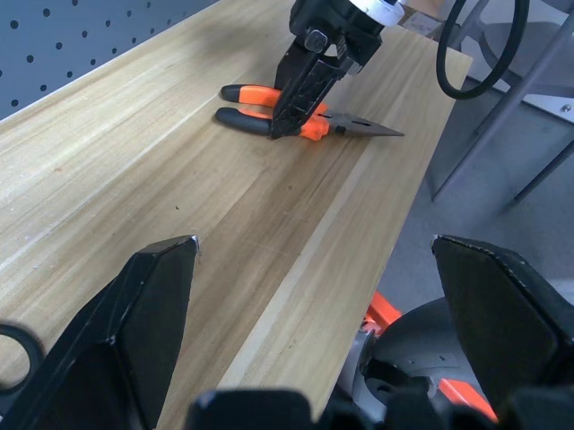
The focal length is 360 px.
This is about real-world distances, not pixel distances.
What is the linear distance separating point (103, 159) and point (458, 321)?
0.28m

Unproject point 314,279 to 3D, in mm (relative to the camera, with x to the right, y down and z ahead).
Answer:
(18, 45, 260)

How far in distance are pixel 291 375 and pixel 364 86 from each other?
31.7 centimetres

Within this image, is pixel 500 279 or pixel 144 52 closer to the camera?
pixel 500 279

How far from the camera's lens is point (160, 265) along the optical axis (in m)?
0.08

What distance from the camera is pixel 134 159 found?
285mm

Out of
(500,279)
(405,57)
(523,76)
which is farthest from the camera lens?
(523,76)

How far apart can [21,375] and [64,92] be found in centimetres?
23.4

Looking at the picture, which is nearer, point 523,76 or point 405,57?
point 405,57

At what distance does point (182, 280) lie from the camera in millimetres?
90

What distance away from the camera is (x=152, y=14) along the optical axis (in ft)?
1.18

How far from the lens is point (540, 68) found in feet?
2.92

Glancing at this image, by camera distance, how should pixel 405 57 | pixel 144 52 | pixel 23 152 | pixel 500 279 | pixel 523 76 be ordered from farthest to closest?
pixel 523 76 → pixel 405 57 → pixel 144 52 → pixel 23 152 → pixel 500 279

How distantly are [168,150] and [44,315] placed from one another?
15.1 cm

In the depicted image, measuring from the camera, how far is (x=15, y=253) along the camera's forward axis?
0.753ft

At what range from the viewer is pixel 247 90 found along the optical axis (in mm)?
323

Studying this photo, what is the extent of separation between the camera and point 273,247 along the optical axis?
0.886 ft

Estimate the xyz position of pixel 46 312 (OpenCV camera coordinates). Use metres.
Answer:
(-0.148, 0.057, 0.214)

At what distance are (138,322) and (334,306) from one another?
0.20 meters

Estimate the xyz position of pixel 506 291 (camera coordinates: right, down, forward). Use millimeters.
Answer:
(44, 15, 72)

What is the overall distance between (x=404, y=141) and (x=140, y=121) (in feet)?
0.82

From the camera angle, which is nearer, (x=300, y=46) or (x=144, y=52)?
(x=300, y=46)

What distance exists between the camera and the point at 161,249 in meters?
0.08
